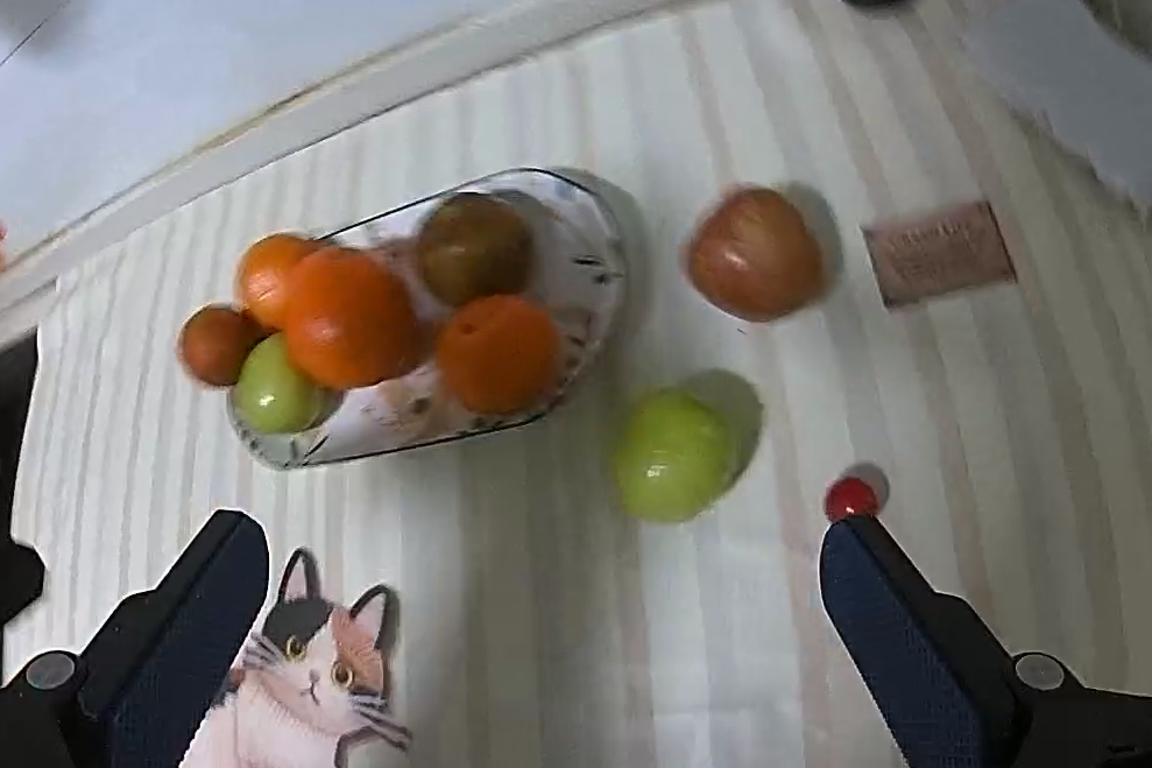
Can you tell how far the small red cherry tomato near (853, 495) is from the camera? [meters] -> Approximately 0.290 meters
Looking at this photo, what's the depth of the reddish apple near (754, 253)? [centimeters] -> Approximately 31.1 centimeters
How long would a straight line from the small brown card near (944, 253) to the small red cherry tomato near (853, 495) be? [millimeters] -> Approximately 135 millimeters
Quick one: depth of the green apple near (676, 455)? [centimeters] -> Approximately 29.9 centimeters
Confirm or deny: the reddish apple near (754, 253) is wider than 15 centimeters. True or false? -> False
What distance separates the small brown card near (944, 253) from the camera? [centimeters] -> Approximately 32.4 centimeters
